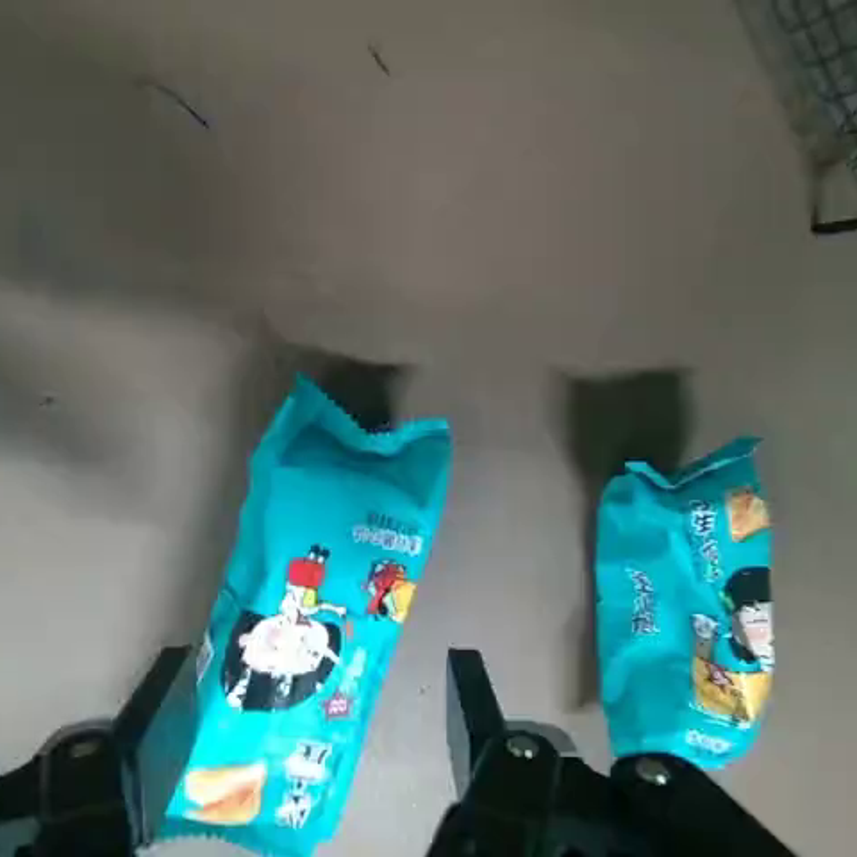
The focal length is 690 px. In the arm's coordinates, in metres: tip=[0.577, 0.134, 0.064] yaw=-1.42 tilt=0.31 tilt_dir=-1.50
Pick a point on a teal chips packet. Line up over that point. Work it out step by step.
Teal chips packet: at (316, 627)
Spot straight below the gripper: (312, 651)
Error right in the image: about 0.002 m
Error up in the image: about 0.006 m
Image right, in the arm's axes = (cos(yaw), sin(yaw)) = (cos(-1.42), sin(-1.42)) = (0.150, -0.989)
Image up, in the arm's axes = (-sin(yaw), cos(yaw)) = (0.989, 0.150)
Move = error right * image right + error up * image up = 0.002 * (0.150, -0.989) + 0.006 * (0.989, 0.150) = (0.006, -0.001) m
Goal = tip + move = (0.577, 0.134) + (0.006, -0.001) = (0.583, 0.133) m
Length of the move = sqrt(0.006^2 + (-0.001)^2) = 0.006 m
Lined up already (within 0.02 m)? 0.006 < 0.02, so yes
